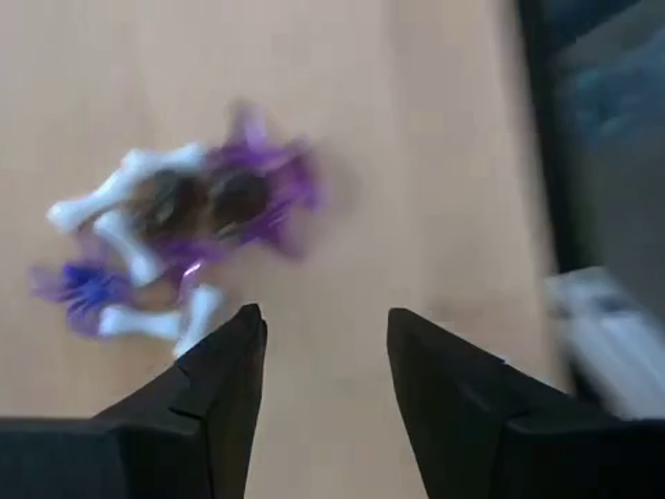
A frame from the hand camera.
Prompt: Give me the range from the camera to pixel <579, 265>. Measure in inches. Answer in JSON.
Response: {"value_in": 7.4}

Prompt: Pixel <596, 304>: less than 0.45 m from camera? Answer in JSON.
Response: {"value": true}

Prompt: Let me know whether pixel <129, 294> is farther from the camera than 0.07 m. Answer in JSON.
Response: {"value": true}

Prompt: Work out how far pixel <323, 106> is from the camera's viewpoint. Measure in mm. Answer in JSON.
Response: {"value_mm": 154}

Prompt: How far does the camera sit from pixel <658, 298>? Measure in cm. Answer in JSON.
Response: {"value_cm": 20.0}

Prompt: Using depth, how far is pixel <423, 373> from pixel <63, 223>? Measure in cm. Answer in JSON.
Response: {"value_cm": 11.2}

